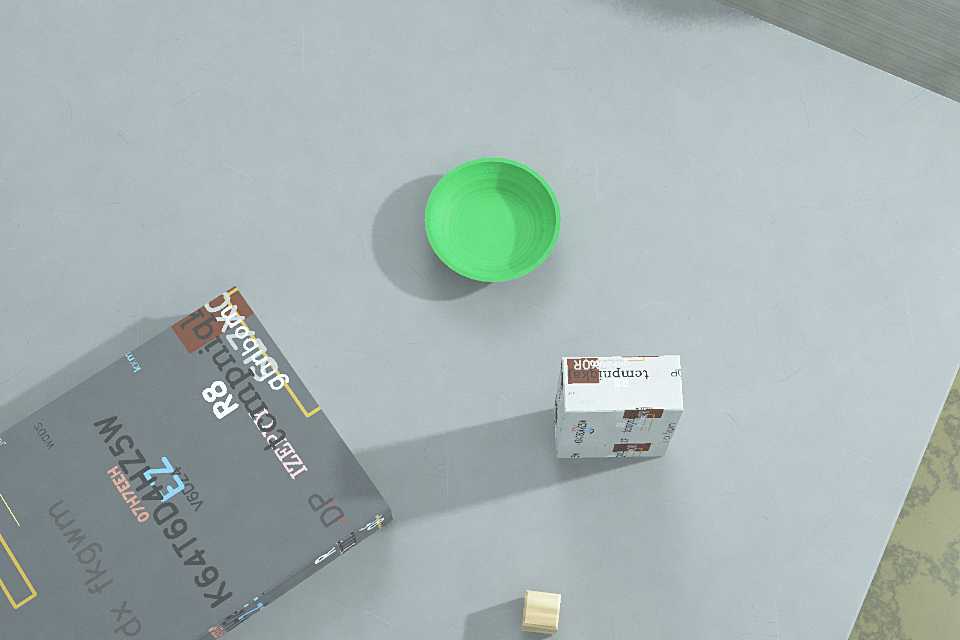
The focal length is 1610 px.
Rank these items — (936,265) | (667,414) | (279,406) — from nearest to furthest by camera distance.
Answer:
(667,414) < (279,406) < (936,265)

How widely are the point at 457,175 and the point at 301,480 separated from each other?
223 millimetres

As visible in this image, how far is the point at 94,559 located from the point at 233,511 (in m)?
0.083

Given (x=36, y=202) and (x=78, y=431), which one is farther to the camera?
(x=36, y=202)

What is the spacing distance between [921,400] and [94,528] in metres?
0.503

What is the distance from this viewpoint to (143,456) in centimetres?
94.4

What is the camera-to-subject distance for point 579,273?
1018mm

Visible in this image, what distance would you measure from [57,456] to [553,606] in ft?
0.995

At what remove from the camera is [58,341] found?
1.000 m

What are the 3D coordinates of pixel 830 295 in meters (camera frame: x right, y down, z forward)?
(0.221, -0.015, 1.013)

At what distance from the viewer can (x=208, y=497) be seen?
93.6 centimetres

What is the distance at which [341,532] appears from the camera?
929 mm

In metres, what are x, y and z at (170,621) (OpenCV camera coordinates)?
(-0.175, 0.171, 0.911)

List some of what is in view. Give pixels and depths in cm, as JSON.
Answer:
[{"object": "bowl", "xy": [492, 219], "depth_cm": 102.6}, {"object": "block", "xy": [541, 612], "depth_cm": 92.3}]

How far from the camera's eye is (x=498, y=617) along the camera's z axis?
94.2 centimetres

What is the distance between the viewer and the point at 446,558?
3.130 ft

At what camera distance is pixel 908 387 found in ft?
3.256

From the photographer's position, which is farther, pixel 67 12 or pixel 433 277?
pixel 67 12
